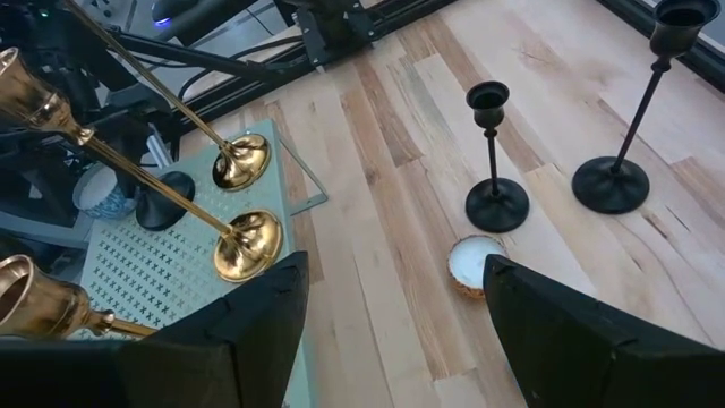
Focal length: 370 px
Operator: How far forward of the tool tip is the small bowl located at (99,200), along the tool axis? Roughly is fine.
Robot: To be level with the small bowl located at (99,200), the gripper must still advance 25 centimetres.
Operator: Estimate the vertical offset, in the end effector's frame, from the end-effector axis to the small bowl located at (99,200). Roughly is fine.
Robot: The gripper's vertical error to the small bowl located at (99,200), expressed in its own frame, is 7 centimetres down.
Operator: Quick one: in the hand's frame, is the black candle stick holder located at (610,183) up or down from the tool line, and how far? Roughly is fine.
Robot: The TCP, moving up or down in gripper coordinates to center on the black candle stick holder located at (610,183), needs to go 5 centimetres down.
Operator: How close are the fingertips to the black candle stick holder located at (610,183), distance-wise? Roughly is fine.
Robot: Right now, the black candle stick holder located at (610,183) is 36 centimetres from the gripper tips.
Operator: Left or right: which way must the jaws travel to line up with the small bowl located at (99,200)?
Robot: For alignment with the small bowl located at (99,200), the direction of travel is left.
